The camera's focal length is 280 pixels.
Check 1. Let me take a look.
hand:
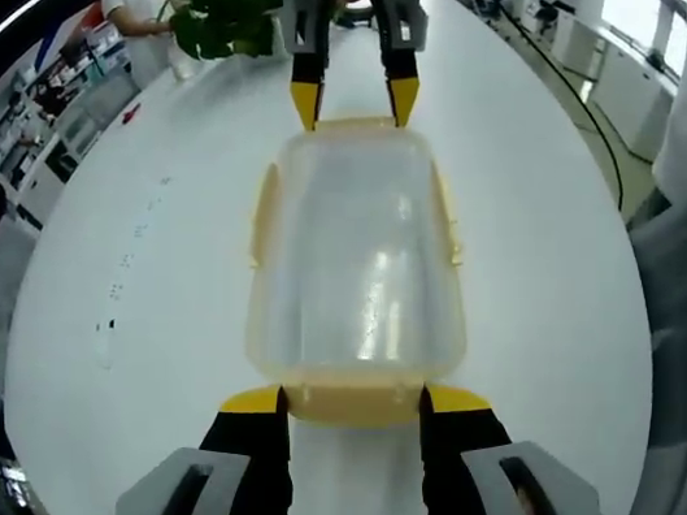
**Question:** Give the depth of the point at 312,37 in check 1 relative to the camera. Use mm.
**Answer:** 142

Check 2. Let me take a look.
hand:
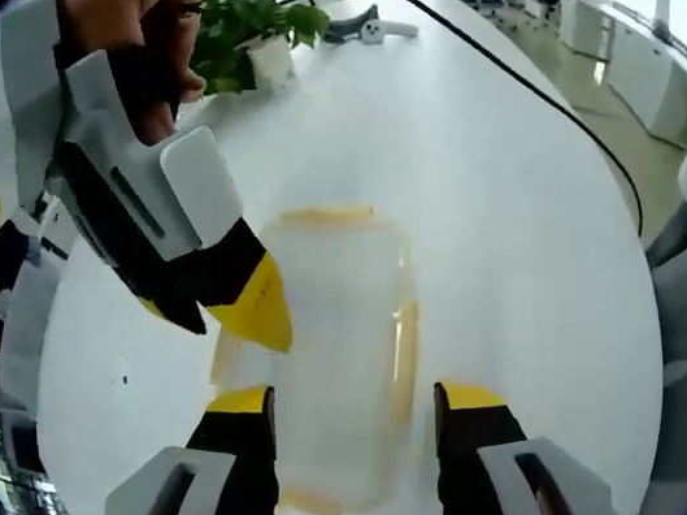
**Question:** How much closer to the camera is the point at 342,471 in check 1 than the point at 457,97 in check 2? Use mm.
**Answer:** 166

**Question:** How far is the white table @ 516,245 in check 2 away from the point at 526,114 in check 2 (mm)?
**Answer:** 212

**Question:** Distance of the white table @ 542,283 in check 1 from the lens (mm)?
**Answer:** 189

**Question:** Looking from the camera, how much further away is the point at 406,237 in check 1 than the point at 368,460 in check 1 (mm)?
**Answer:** 61

